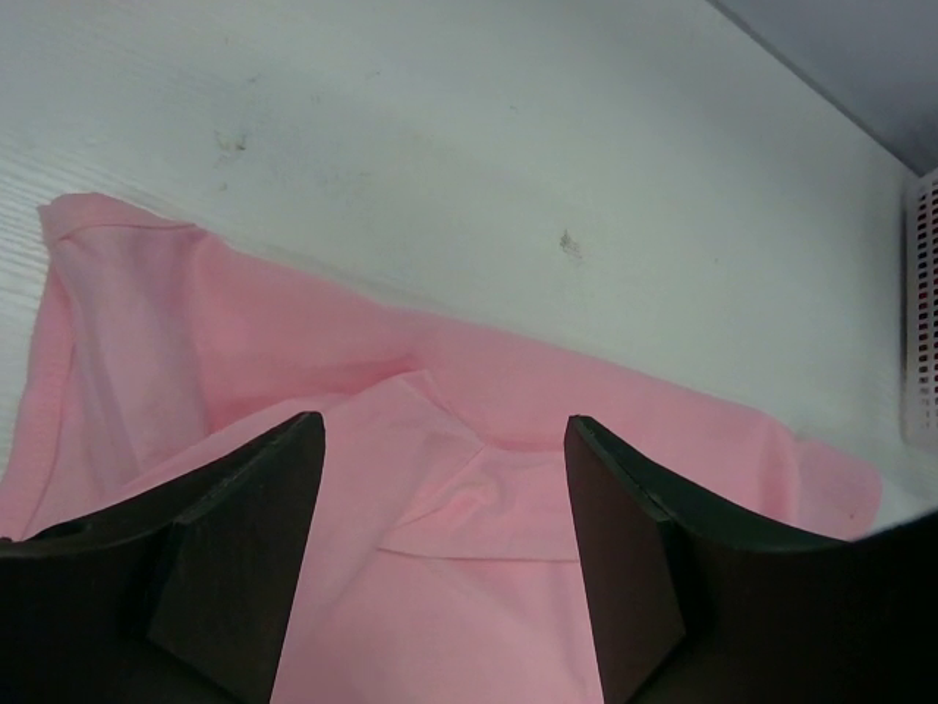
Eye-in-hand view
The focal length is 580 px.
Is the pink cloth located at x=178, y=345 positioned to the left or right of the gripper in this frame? Left
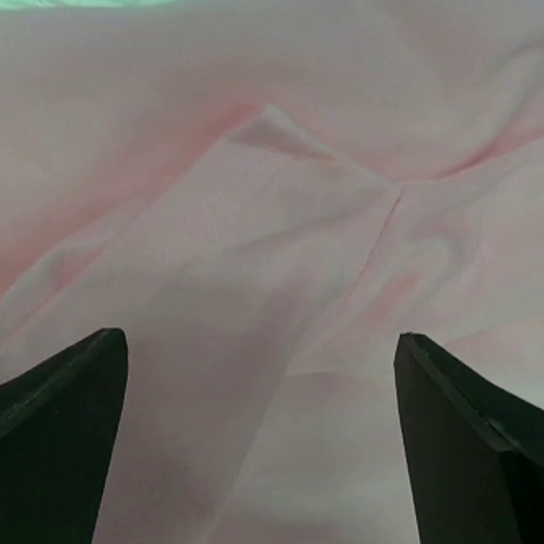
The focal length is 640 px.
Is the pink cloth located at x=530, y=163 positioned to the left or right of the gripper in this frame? Right
